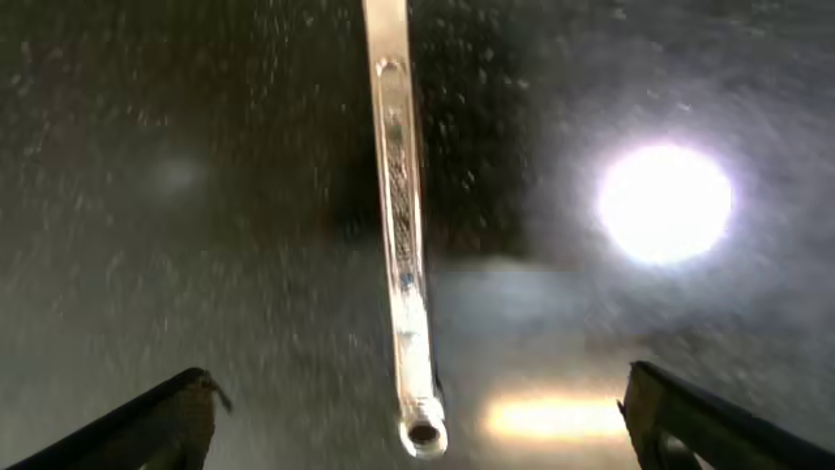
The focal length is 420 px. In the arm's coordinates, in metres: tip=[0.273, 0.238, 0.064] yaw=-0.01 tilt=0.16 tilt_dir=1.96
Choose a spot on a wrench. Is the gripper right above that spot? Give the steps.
Wrench: pixel (397, 235)
Spot straight below the gripper: (429, 288)
Offset right in the picture ≈ -0.011 m
Offset up in the picture ≈ 0.019 m
Picture right, in the arm's axes = (cos(yaw), sin(yaw)) = (cos(-0.01), sin(-0.01)) = (1.000, -0.010)
Picture up, in the arm's axes = (-sin(yaw), cos(yaw)) = (0.010, 1.000)
Move = offset right · picture right + offset up · picture up = -0.011 · (1.000, -0.010) + 0.019 · (0.010, 1.000) = (-0.011, 0.019) m
Goal = tip + move = (0.273, 0.238) + (-0.011, 0.019) = (0.262, 0.257) m
Distance to move = √((-0.011)² + 0.019²) = 0.022 m
Lined up (within 0.02 m)? 0.022 ≥ 0.02, so no
